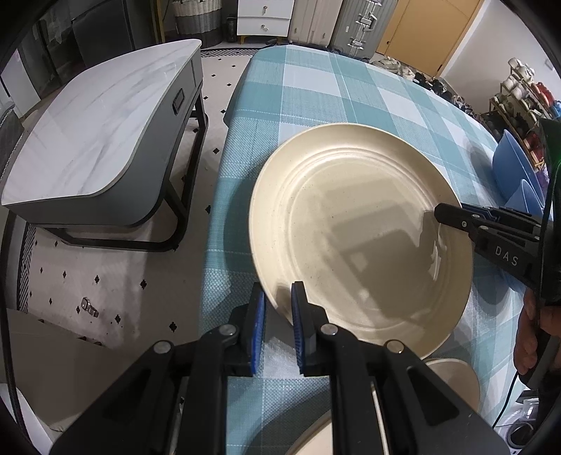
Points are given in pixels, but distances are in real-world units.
The spot at pixel (318, 385) and the spot at pixel (212, 181) sit about 25.4 inches from each other.
The spot at pixel (132, 316) and the spot at pixel (203, 201) sit about 16.4 inches from each other.
The spot at pixel (162, 145) and the spot at pixel (288, 285) sit about 15.8 inches from each other.
Between the spot at pixel (132, 316) and the spot at pixel (318, 385), the lens is nearest to the spot at pixel (318, 385).
Between the spot at pixel (283, 170) and the spot at pixel (212, 181), the greater distance from the camera belongs to the spot at pixel (212, 181).
